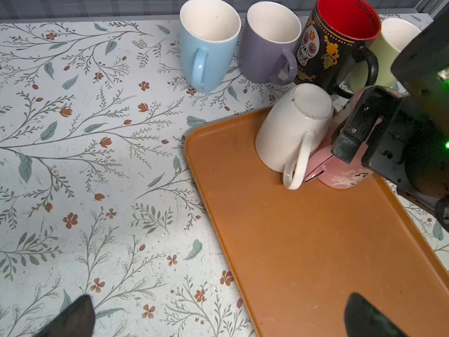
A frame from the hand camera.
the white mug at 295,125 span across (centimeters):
7.5
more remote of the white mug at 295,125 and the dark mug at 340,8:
dark mug
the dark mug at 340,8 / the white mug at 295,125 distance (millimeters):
252
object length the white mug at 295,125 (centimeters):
11.7
